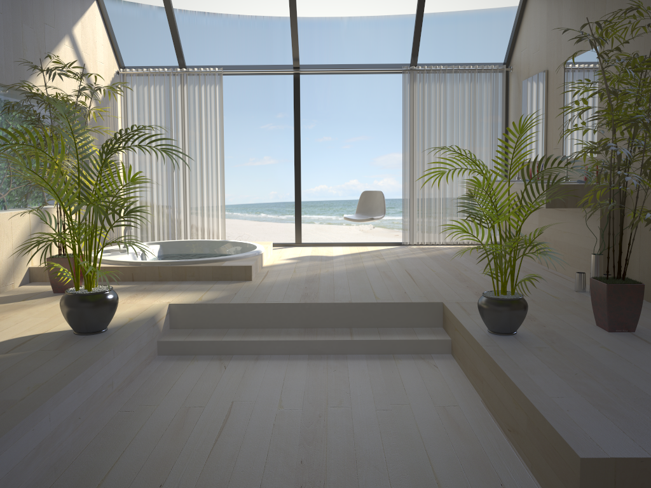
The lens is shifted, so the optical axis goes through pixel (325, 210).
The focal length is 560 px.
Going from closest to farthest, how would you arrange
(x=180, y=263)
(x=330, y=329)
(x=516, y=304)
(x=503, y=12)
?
1. (x=516, y=304)
2. (x=330, y=329)
3. (x=180, y=263)
4. (x=503, y=12)

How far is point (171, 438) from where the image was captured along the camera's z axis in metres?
2.41

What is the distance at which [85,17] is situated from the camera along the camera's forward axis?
568 cm

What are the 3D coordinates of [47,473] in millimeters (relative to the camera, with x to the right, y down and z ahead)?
(-1050, 995, 2124)

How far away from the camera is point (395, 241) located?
1692 centimetres

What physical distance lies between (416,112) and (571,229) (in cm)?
253

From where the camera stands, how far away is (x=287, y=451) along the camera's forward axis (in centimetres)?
228

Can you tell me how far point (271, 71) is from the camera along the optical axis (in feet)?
21.3

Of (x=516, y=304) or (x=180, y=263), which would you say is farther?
(x=180, y=263)

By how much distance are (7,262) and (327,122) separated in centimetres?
1316

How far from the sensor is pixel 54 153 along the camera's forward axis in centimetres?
294

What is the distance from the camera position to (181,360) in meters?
3.42

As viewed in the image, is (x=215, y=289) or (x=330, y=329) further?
(x=215, y=289)

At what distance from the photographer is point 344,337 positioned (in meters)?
3.56

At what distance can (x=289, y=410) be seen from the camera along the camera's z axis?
268cm

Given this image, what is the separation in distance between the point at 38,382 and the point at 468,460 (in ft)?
5.85

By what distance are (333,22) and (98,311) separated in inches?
592

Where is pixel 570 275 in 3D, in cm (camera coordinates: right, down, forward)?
(201, 53, 462)

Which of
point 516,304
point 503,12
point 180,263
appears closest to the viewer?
point 516,304

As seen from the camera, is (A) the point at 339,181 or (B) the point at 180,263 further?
(A) the point at 339,181

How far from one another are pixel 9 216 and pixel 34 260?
52 centimetres

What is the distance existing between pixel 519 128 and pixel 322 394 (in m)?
1.66

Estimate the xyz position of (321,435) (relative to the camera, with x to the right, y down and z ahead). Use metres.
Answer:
(-0.02, 0.97, 2.42)
